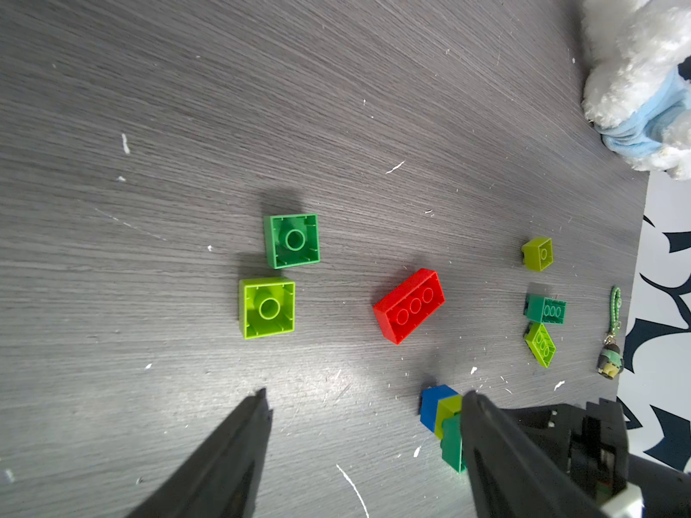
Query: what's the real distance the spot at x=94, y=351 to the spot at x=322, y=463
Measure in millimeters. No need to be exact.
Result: 182 mm
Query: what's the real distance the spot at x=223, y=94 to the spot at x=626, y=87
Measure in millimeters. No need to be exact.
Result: 457 mm
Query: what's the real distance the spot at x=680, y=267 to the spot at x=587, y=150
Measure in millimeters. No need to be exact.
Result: 400 mm
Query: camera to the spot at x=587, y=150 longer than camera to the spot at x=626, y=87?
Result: yes
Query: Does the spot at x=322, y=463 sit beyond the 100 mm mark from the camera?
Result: yes
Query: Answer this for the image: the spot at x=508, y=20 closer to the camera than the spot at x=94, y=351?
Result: no
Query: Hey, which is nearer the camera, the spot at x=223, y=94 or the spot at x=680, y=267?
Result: the spot at x=223, y=94
